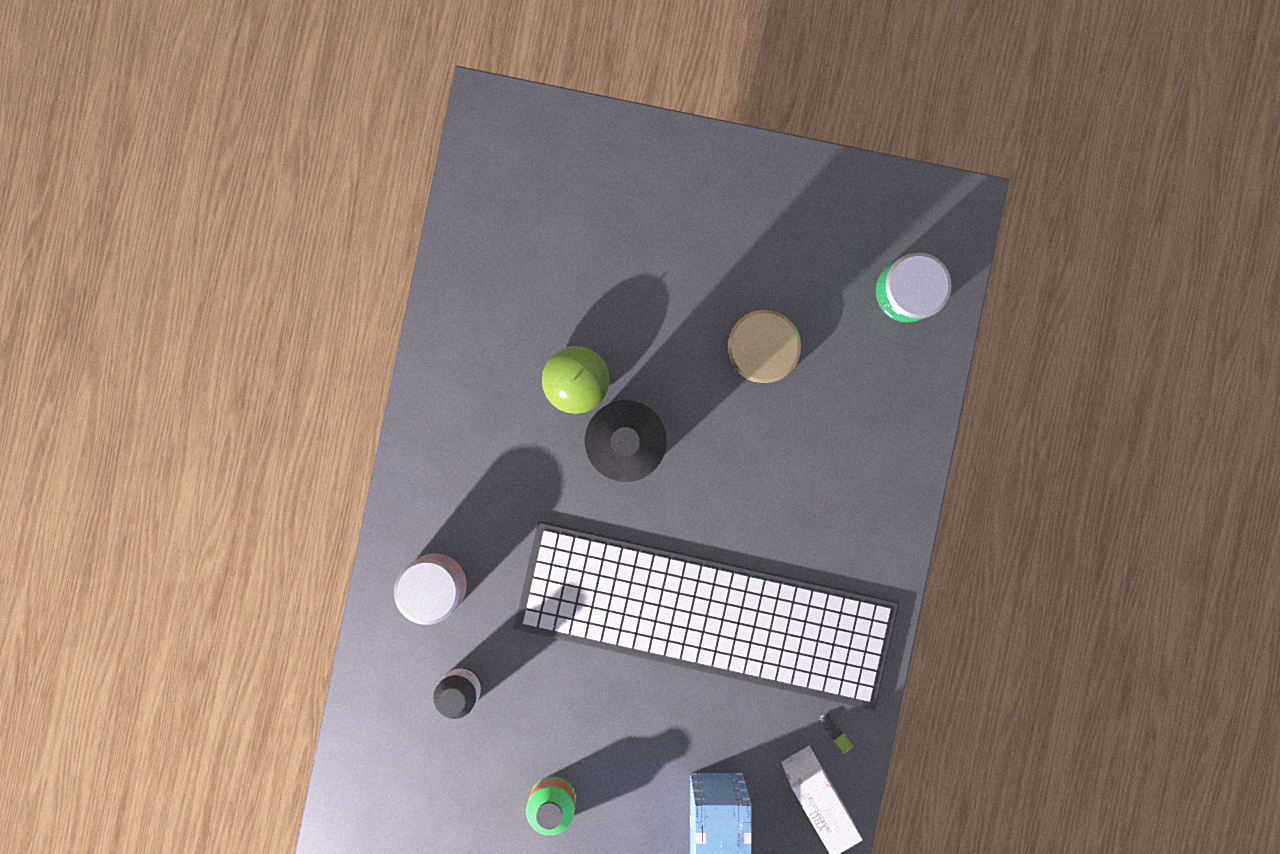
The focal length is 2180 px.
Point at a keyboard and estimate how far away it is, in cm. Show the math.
Pixel: (706, 615)
Endpoints: (526, 575), (887, 656)
Size in the image = sqrt((887 - 526)^2 + (656 - 575)^2) = 370 px
True size: about 43.3 cm
Depth = focal length * true size / size in the image = 2180 * 43.3 / 370 = 255.1 cm
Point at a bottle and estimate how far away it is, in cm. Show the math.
Pixel: (625, 441)
Endpoints: (585, 441), (666, 441)
Size in the image = 666 - 585 = 81 px
True size: about 8.6 cm
Depth = focal length * true size / size in the image = 2180 * 8.6 / 81 = 231.5 cm
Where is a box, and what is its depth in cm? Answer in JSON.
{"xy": [821, 801], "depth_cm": 237.2}
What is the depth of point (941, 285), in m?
2.447
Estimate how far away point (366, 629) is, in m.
2.559
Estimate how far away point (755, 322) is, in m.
2.522
